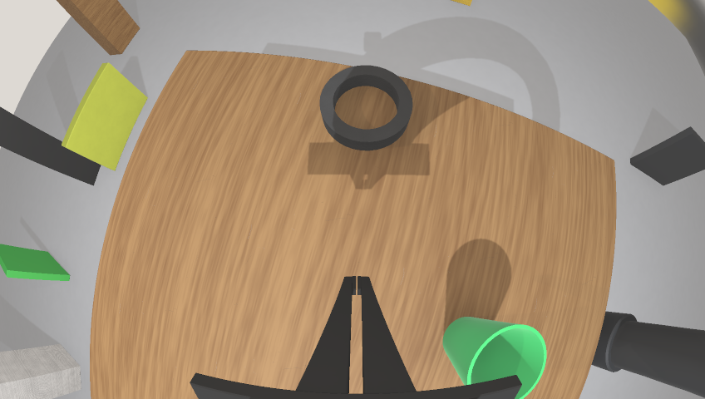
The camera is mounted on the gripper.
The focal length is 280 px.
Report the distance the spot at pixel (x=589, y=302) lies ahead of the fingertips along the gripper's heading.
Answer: Still 7.4 centimetres.
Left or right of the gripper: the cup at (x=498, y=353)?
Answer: For the cup at (x=498, y=353), it's right.
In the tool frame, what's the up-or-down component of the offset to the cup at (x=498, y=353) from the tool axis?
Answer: 11.5 centimetres down in the tool frame.
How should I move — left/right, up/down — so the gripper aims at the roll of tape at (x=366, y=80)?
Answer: 1.1 centimetres right and 15.7 centimetres up.
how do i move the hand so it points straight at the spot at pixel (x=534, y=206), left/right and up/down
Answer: 21.9 centimetres right and 1.2 centimetres up should do it.
